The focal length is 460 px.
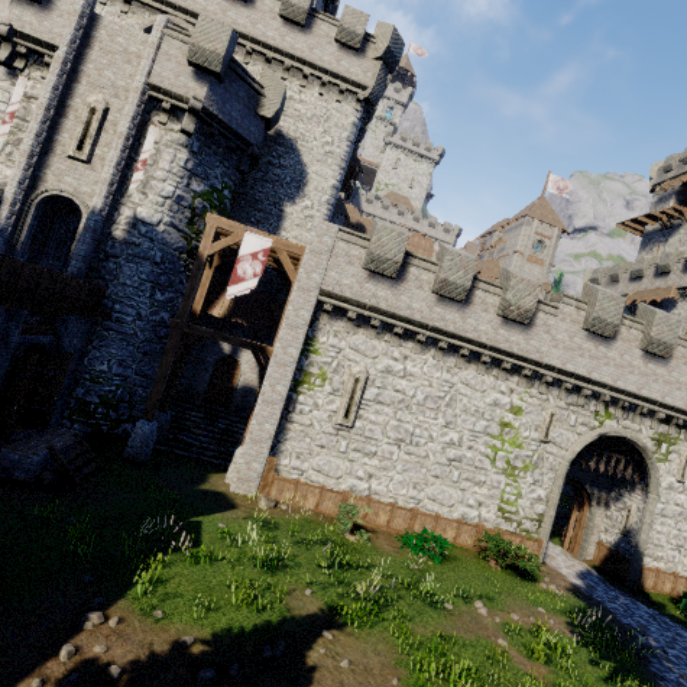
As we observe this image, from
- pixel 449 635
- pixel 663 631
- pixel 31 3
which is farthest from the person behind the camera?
pixel 31 3

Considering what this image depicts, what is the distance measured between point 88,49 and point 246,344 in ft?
44.1

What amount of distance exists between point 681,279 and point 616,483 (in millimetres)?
24362

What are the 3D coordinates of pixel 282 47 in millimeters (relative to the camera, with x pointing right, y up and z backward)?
(-3038, 15198, -23776)

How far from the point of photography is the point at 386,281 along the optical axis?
60.1 ft

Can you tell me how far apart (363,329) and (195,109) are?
11.3 meters

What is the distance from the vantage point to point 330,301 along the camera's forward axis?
18.1 m

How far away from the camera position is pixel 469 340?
1888 centimetres

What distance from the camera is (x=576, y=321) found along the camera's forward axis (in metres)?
19.6

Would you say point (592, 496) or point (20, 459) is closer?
point (20, 459)

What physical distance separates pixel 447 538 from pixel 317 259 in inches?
459

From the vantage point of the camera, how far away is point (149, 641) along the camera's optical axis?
337 inches

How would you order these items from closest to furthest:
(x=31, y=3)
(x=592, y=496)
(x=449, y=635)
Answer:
(x=449, y=635) → (x=31, y=3) → (x=592, y=496)

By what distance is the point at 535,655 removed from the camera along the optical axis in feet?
39.1

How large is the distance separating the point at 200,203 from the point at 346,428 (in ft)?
38.7

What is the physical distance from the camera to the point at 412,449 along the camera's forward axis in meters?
19.0

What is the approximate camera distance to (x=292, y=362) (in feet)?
58.4

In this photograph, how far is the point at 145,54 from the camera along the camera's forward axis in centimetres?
1893

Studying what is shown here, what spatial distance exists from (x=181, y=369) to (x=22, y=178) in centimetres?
938

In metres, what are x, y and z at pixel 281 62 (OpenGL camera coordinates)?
(-3.16, 14.59, -24.13)

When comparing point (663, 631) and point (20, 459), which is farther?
point (663, 631)

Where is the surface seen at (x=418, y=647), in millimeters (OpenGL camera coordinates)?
(1829, -7248, -11033)
